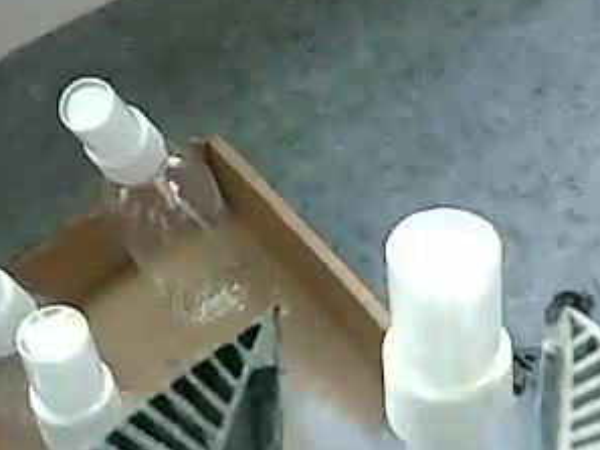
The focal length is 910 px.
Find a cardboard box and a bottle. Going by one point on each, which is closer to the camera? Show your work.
Cardboard box: pixel (336, 319), depth ≈ 37.5 cm
Bottle: pixel (164, 202), depth ≈ 31.9 cm
Depths: 31.9 < 37.5
Answer: bottle
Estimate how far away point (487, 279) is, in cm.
14.1
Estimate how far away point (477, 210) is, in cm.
40.2
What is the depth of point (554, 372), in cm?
11.1
